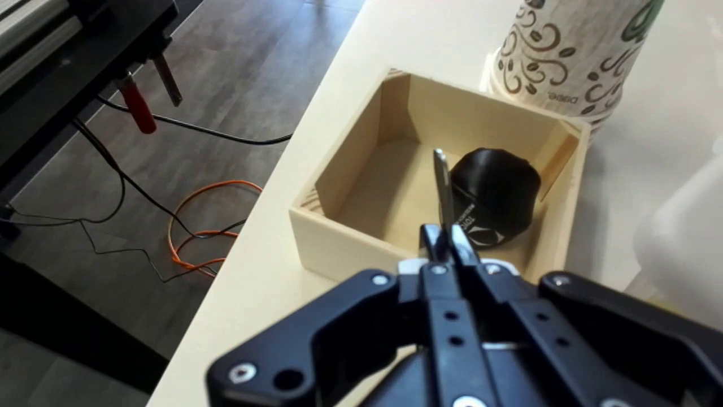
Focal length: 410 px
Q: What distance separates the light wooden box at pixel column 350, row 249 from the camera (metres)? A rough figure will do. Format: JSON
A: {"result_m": 0.20}
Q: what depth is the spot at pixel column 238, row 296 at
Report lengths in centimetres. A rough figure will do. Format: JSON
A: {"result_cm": 24}
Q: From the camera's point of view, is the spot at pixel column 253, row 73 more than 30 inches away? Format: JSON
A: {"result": true}
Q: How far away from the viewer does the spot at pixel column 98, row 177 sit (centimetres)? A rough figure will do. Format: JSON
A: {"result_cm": 134}
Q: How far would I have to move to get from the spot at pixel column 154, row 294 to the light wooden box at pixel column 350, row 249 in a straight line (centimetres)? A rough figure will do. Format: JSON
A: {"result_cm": 110}
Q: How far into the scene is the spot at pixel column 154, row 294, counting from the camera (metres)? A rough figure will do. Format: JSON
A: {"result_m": 1.13}
